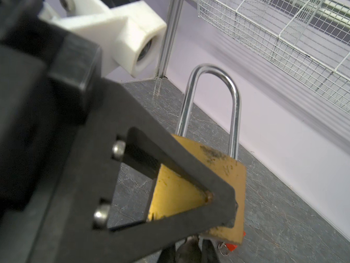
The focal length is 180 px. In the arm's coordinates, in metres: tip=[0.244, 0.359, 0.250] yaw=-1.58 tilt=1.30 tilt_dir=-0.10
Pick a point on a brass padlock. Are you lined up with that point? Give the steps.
Brass padlock: at (229, 172)
Going straight down, the gripper lands at: (185, 250)
Gap right in the image ≈ 0.020 m
Gap up in the image ≈ 0.033 m
Image right, in the arm's axes = (cos(yaw), sin(yaw)) = (cos(-1.58), sin(-1.58)) = (-0.009, -1.000)
Image up, in the arm's axes = (-sin(yaw), cos(yaw)) = (1.000, -0.009)
Move = gap right × image right + gap up × image up = 0.020 × (-0.009, -1.000) + 0.033 × (1.000, -0.009) = (0.033, -0.020) m
Goal = tip + move = (0.244, 0.359) + (0.033, -0.020) = (0.277, 0.339) m
Distance to move = √(0.033² + (-0.020)²) = 0.039 m
Lined up (within 0.02 m)? 0.039 ≥ 0.02, so no
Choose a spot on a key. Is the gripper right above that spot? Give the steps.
Key: at (188, 260)
Going straight down, the gripper lands at: (185, 250)
Gap right in the image ≈ 0.000 m
Gap up in the image ≈ -0.006 m
Image right, in the arm's axes = (cos(yaw), sin(yaw)) = (cos(-1.58), sin(-1.58)) = (-0.009, -1.000)
Image up, in the arm's axes = (-sin(yaw), cos(yaw)) = (1.000, -0.009)
Move = gap right × image right + gap up × image up = 0.000 × (-0.009, -1.000) + (-0.006) × (1.000, -0.009) = (-0.006, 0.000) m
Goal = tip + move = (0.244, 0.359) + (-0.006, 0.000) = (0.238, 0.359) m
Distance to move = √((-0.006)² + 0.000²) = 0.006 m
Lined up (within 0.02 m)? 0.006 < 0.02, so yes
